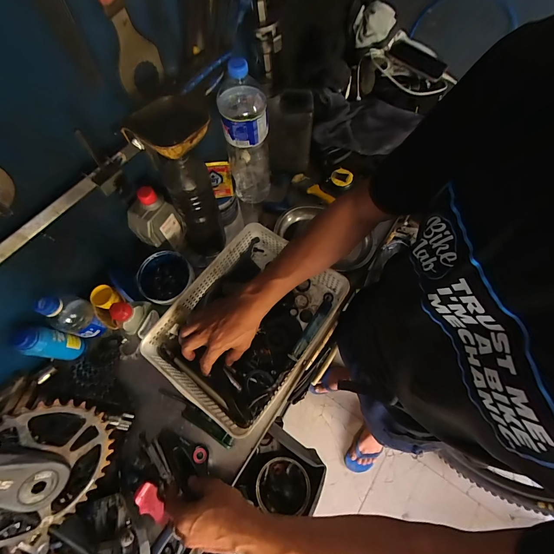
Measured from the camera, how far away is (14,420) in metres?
0.267

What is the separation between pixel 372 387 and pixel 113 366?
0.487m

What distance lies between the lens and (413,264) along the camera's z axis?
30.9cm

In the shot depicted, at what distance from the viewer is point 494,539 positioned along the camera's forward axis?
0.897 feet

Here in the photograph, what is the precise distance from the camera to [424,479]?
1.182 meters

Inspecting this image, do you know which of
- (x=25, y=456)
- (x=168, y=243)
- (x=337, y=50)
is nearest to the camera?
(x=25, y=456)

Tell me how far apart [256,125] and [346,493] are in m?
1.359

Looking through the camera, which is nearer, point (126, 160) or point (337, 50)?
point (126, 160)

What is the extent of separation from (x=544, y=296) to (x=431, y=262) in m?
0.094

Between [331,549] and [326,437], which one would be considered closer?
[331,549]

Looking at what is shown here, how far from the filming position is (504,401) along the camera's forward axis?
0.228 metres

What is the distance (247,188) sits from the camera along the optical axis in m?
0.719

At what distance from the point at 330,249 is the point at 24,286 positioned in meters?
0.492

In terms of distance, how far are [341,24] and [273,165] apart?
0.385 metres

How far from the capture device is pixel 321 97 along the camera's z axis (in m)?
0.684

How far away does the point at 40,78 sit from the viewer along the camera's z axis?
363 millimetres

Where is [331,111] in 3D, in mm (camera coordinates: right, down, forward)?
(134, -407, 711)

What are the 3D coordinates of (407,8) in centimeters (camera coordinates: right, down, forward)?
(32.1, -65.9, 71.2)

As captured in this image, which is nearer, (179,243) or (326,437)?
(179,243)

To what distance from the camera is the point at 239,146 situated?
0.552 meters

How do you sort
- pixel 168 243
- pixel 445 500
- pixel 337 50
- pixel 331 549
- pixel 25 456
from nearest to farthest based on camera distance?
1. pixel 25 456
2. pixel 331 549
3. pixel 168 243
4. pixel 337 50
5. pixel 445 500

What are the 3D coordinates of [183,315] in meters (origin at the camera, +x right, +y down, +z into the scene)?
(-0.183, 0.076, 0.565)

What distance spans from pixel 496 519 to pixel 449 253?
1456 mm
